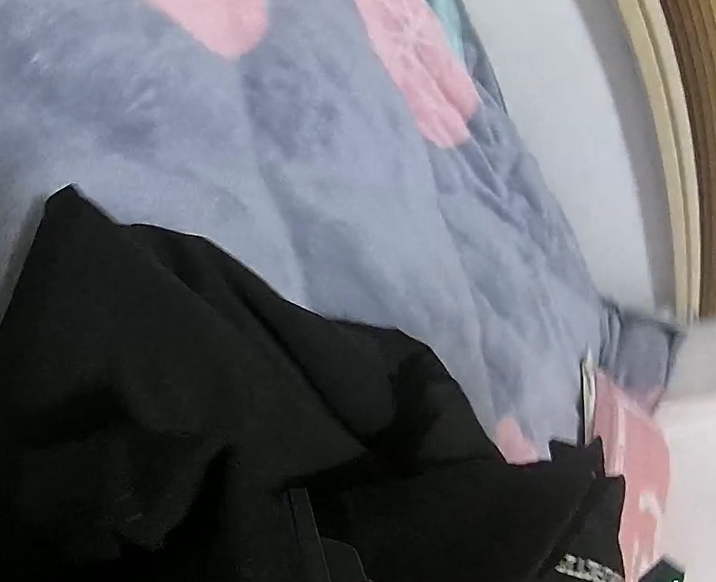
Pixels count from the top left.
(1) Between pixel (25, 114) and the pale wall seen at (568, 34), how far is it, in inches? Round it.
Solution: 24
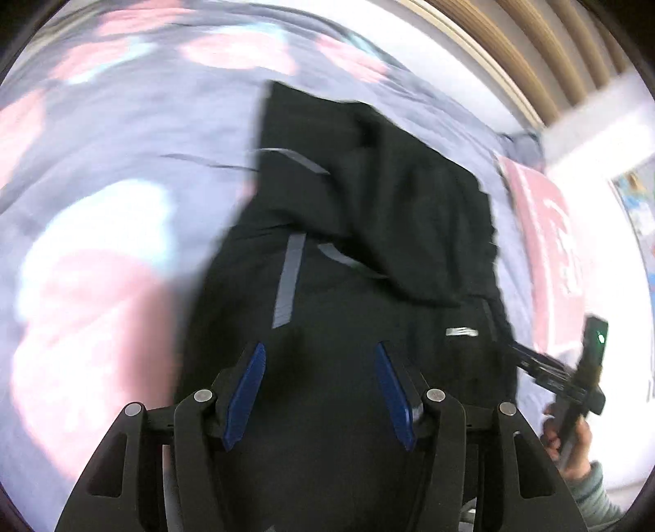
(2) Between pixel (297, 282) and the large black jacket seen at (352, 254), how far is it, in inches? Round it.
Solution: 3
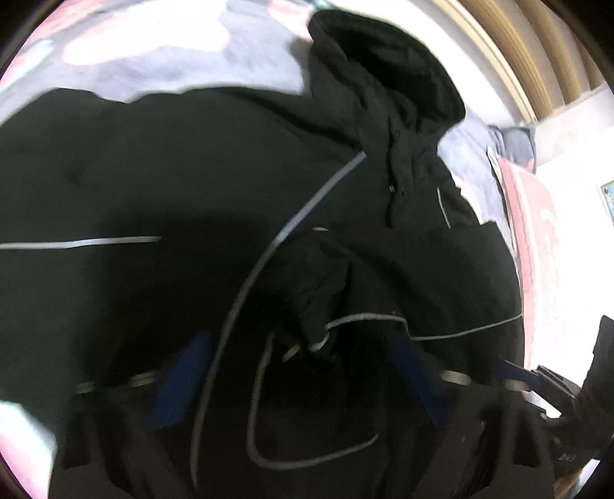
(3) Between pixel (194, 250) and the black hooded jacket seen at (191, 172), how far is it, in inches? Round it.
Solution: 2
